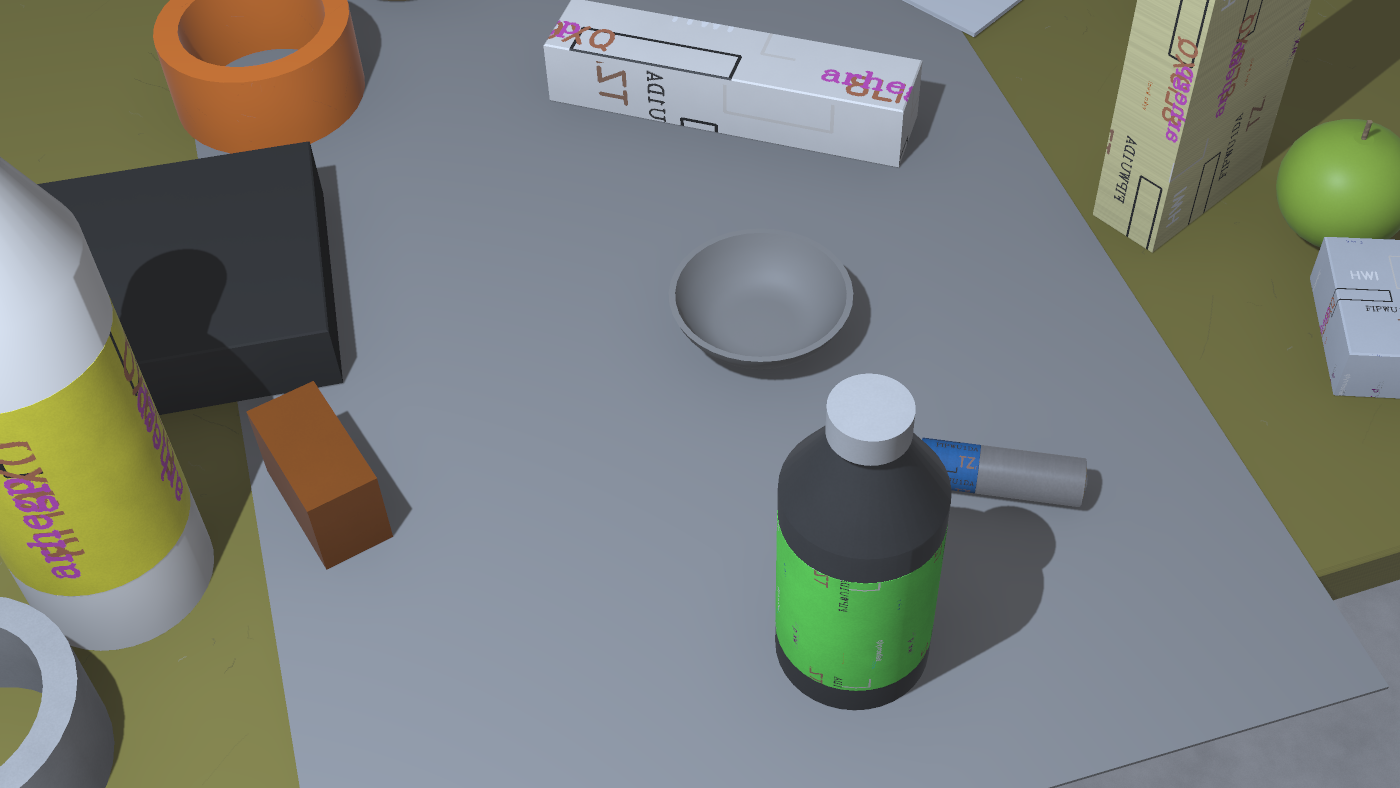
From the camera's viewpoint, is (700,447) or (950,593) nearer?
(950,593)

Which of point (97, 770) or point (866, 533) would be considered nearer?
point (866, 533)

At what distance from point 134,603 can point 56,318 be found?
15.3cm

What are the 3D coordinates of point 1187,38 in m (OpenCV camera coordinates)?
(0.211, -0.154, 0.736)

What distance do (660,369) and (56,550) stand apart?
0.275m

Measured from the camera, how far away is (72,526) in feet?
2.074

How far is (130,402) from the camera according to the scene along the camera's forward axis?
62.5 centimetres

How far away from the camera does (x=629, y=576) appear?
710 mm

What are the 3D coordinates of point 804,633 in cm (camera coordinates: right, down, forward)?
(3.9, 9.0, 63.9)

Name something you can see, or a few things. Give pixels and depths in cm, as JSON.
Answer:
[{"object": "bottle", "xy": [859, 549], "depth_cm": 58.7}]

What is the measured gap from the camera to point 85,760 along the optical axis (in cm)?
63.5

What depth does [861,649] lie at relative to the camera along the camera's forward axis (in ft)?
2.073

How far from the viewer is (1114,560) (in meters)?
0.709

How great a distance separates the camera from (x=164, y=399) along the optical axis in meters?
0.765

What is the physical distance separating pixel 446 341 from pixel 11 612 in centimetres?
23.4

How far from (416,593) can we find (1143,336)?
1.155ft

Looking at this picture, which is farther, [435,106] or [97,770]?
[435,106]

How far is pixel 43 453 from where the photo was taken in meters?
0.601
